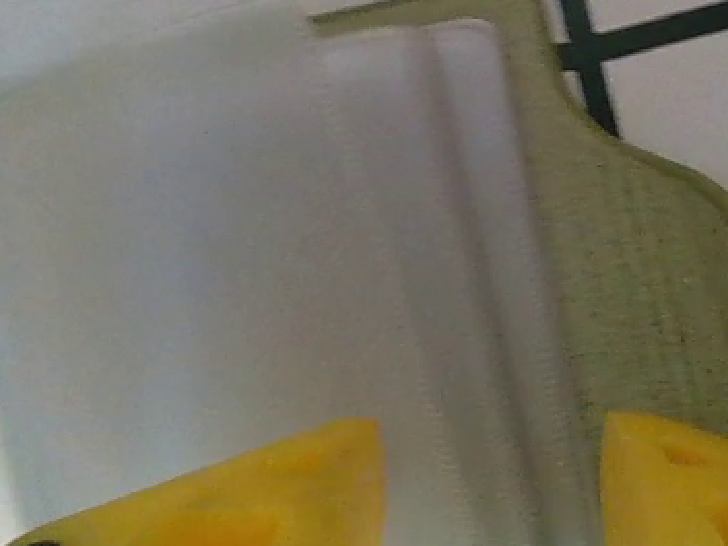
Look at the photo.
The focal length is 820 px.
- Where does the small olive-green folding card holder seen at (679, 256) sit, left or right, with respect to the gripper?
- Right.
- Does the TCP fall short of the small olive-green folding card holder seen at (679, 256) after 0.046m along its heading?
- No.
